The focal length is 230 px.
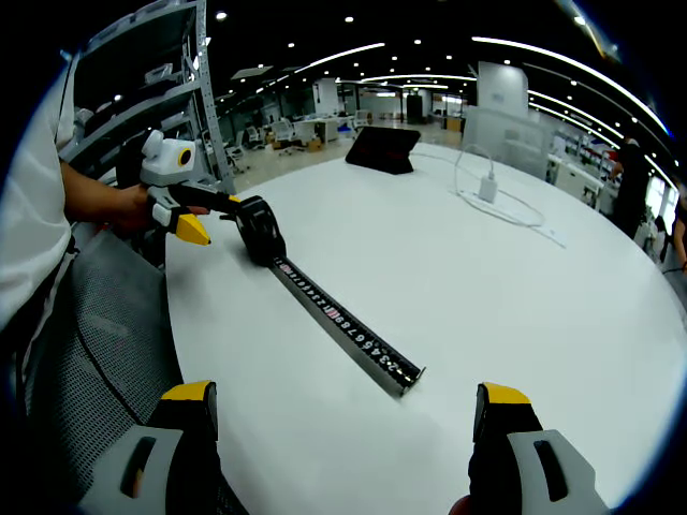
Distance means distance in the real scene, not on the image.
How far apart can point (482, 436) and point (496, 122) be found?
1242mm

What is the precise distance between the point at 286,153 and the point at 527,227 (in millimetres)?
4123

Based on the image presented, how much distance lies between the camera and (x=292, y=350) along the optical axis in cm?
20.3

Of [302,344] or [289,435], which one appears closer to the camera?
[289,435]

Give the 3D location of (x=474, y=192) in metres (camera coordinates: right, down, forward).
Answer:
(0.303, -0.192, 0.451)

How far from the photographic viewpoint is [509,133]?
72.0 centimetres

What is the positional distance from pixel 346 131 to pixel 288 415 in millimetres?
4737

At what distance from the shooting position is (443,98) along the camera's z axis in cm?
402.2

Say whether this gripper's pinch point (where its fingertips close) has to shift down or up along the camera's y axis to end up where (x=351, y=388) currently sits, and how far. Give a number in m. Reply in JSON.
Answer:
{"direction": "down", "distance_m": 0.034}

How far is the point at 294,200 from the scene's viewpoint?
453 millimetres

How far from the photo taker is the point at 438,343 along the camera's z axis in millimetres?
196

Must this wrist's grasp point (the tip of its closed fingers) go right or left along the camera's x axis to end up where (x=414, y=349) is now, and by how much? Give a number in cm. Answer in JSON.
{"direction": "right", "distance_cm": 5.9}

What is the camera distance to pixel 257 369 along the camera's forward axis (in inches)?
7.38

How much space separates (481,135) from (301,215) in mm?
1034

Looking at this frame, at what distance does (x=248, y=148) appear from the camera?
167.65 inches

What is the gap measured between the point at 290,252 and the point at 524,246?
38.1cm

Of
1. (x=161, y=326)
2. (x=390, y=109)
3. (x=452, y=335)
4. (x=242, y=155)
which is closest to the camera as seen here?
(x=452, y=335)

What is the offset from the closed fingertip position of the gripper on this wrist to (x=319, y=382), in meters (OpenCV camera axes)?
(-0.027, 0.031, 0.053)

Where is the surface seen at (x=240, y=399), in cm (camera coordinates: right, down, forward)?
(-9.4, 11.2, 16.4)

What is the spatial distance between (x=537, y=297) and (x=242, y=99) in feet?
20.83

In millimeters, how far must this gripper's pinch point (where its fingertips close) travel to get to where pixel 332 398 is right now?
60

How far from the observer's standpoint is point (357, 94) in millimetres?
4709

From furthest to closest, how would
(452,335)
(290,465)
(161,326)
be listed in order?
1. (161,326)
2. (452,335)
3. (290,465)

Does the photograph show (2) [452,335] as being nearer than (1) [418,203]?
Yes

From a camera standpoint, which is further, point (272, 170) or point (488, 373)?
point (272, 170)

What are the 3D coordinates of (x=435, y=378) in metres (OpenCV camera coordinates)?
(0.077, 0.090, 0.171)

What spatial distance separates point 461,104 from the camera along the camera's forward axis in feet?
12.42
